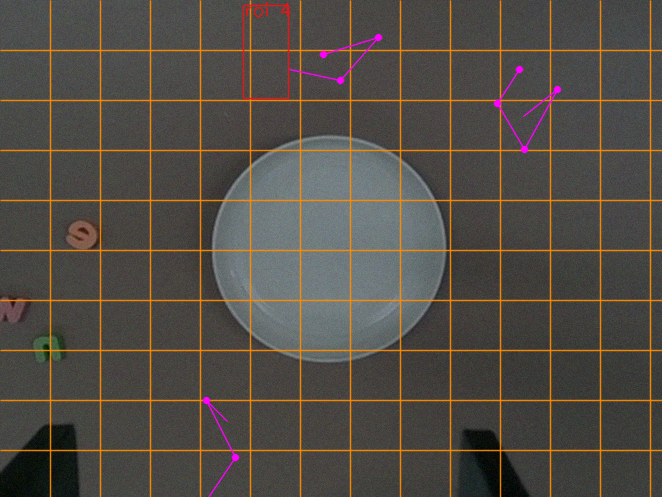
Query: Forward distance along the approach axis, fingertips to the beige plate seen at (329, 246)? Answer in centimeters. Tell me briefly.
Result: Still 40.8 centimeters.
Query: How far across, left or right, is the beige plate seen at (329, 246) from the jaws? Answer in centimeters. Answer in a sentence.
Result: My estimate is 2.5 centimeters right.
